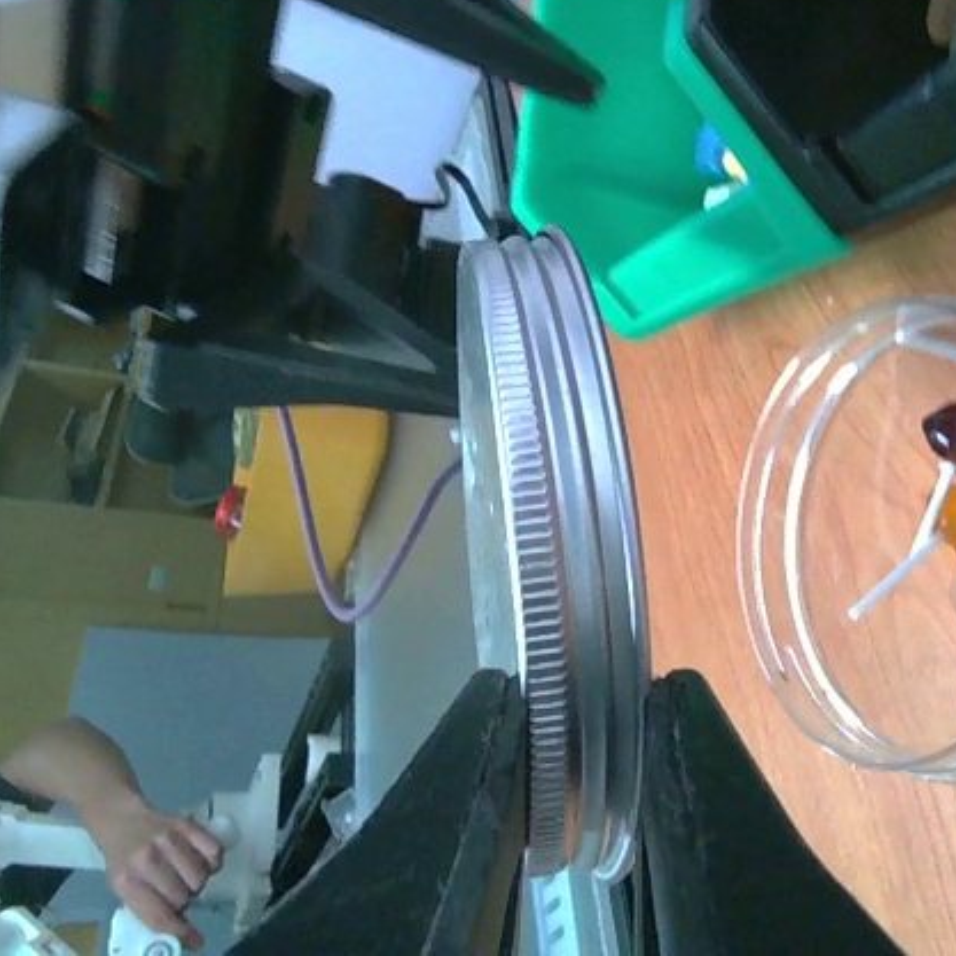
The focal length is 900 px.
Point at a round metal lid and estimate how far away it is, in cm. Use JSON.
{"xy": [549, 475], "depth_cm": 8.8}
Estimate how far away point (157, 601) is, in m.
3.260
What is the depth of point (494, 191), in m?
0.648
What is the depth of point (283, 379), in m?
0.211
